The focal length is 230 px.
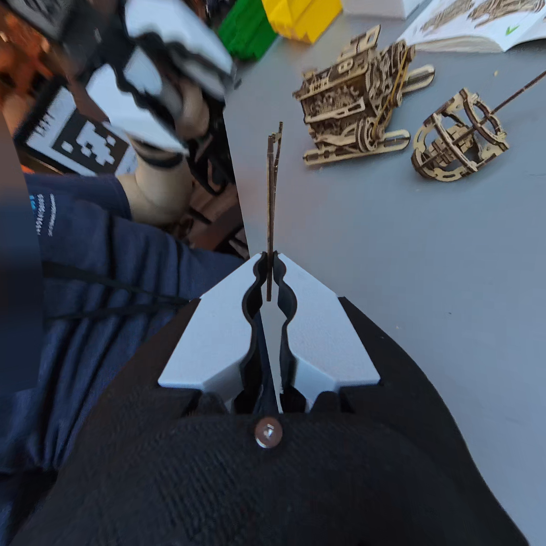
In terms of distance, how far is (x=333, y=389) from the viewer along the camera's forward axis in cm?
6.3

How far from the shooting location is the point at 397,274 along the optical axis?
194 millimetres

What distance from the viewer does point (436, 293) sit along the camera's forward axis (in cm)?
17.1

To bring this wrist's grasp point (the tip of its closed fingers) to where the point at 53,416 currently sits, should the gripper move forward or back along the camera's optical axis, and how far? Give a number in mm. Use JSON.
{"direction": "forward", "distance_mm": 63}

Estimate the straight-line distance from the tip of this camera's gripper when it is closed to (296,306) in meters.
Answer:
0.069

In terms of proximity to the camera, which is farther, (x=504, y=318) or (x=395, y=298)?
(x=395, y=298)

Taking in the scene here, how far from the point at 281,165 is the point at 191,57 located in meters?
0.252

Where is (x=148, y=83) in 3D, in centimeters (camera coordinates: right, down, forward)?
(-9.7, -14.8, 17.9)

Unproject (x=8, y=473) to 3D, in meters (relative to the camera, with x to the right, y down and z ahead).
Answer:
(-0.226, 0.171, 0.196)

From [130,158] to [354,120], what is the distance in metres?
0.810

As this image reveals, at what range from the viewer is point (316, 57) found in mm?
435

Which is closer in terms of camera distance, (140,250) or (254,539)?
(254,539)

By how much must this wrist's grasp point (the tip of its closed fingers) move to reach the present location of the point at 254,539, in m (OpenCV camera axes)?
(-0.001, 0.056, -0.116)

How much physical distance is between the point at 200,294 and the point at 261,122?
0.391 metres

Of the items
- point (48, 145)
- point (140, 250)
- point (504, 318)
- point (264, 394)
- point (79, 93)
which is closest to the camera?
point (504, 318)

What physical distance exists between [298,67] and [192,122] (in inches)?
15.82

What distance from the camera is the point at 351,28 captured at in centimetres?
39.3

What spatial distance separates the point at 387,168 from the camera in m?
0.239

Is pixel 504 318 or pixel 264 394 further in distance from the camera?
pixel 264 394

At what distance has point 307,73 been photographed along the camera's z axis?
10.17 inches

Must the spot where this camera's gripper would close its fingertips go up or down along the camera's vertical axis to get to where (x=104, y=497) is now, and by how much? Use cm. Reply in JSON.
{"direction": "down", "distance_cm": 5.4}

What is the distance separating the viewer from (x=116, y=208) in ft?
1.280

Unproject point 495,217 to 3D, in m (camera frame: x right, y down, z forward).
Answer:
(0.160, -0.040, 0.165)

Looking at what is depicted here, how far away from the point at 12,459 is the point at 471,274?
1.293 ft

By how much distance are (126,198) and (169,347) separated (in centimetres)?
42.3

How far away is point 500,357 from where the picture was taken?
0.138 meters

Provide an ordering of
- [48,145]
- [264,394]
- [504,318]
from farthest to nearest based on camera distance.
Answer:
[48,145] → [264,394] → [504,318]
